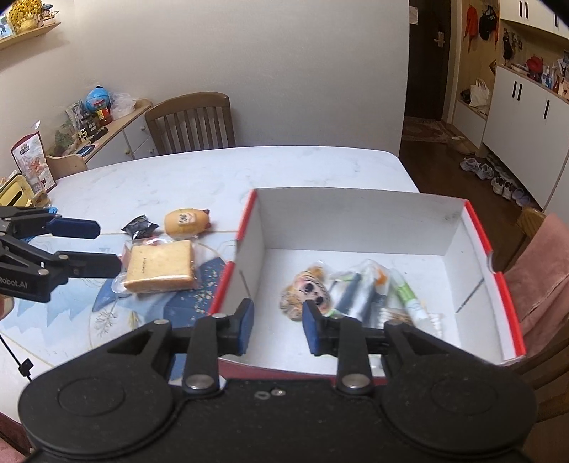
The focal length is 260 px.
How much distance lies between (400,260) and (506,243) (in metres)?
1.48

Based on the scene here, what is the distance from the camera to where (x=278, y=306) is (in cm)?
31.3

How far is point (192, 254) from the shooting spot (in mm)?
366

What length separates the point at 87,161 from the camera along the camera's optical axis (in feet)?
2.35

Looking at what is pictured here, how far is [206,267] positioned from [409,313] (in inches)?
10.69

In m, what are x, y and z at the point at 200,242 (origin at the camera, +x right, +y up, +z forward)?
(-0.124, 0.003, 0.404)

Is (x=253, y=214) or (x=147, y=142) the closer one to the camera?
(x=253, y=214)

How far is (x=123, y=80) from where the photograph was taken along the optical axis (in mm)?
971

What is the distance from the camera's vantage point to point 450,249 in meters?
0.31

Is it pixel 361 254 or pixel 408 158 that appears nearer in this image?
pixel 361 254

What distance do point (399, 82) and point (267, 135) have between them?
699 millimetres

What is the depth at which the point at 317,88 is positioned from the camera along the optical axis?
1.04 meters

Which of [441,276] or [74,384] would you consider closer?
[74,384]

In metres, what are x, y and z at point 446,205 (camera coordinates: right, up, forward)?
(0.203, 0.047, 0.275)

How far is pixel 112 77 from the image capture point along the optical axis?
3.098 ft

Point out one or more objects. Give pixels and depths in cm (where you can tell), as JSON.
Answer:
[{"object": "yellow round toy", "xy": [186, 221], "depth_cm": 37.9}, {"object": "green-and-white tube", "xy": [409, 297], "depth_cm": 25.8}, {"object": "pink cloth", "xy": [540, 270]}, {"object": "doll-face toy", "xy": [306, 290], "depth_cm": 28.3}, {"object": "small black packet", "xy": [139, 225], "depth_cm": 41.3}]

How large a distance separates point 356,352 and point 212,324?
0.164 ft

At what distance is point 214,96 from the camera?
3.283ft
